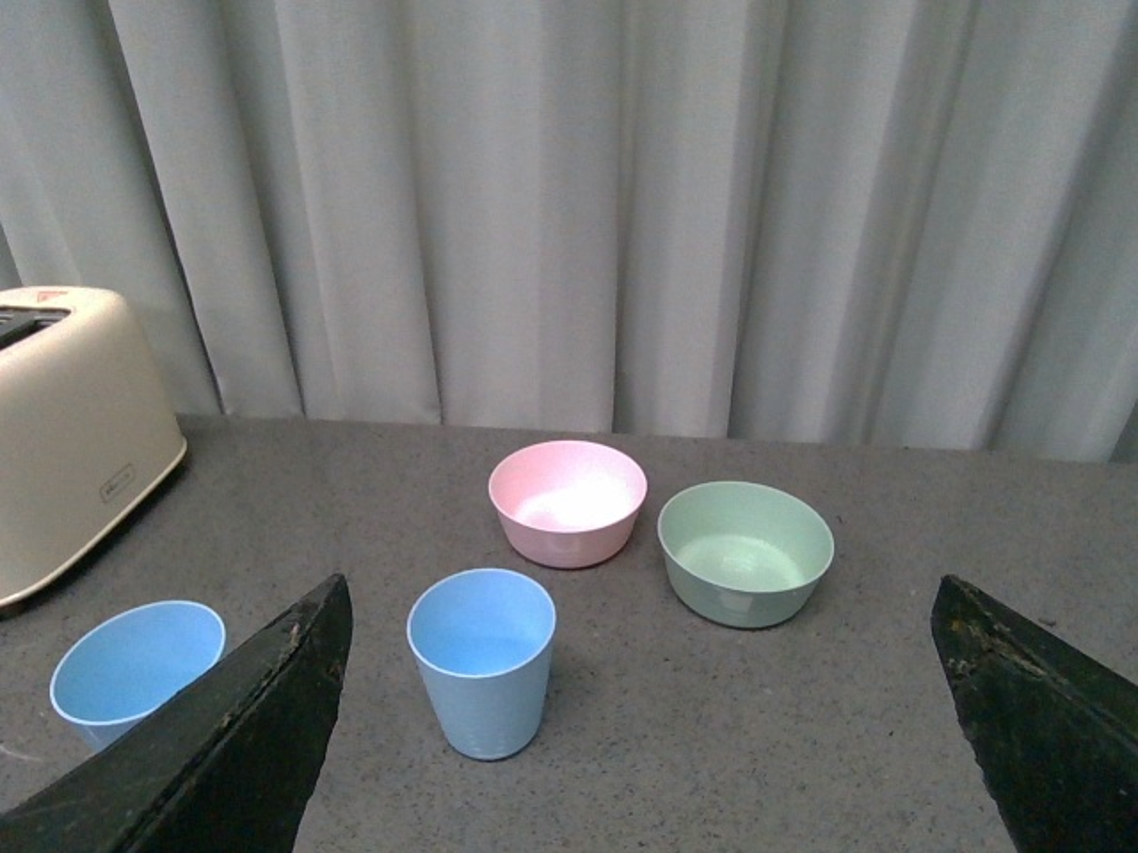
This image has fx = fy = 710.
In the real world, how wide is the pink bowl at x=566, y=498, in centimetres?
11.2

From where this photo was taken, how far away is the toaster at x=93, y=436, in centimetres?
51.9

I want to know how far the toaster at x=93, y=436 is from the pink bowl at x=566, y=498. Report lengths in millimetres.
359

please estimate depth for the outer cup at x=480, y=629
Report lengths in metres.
0.410

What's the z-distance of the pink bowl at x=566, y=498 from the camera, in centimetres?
58.5

